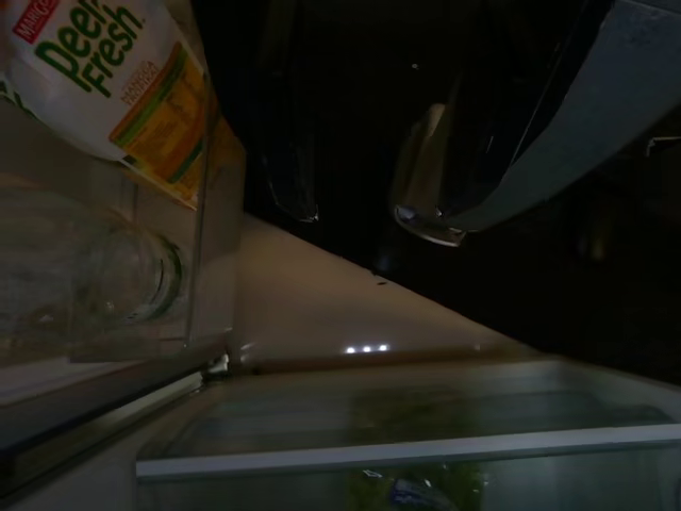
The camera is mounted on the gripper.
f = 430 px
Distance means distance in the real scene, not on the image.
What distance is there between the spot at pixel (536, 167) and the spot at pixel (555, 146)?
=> Approximately 0.9 centimeters
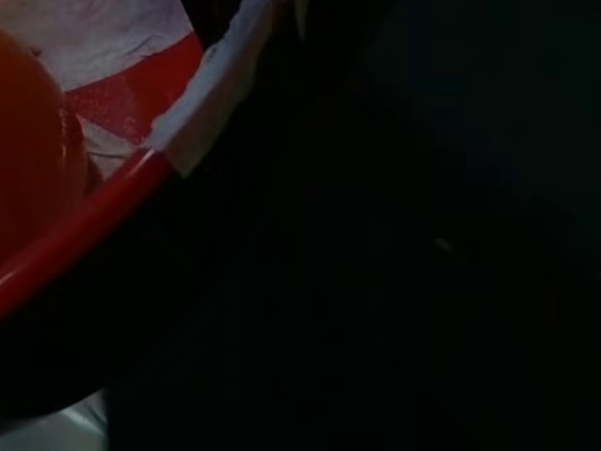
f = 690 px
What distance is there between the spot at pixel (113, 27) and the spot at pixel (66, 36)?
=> Approximately 1.2 centimeters
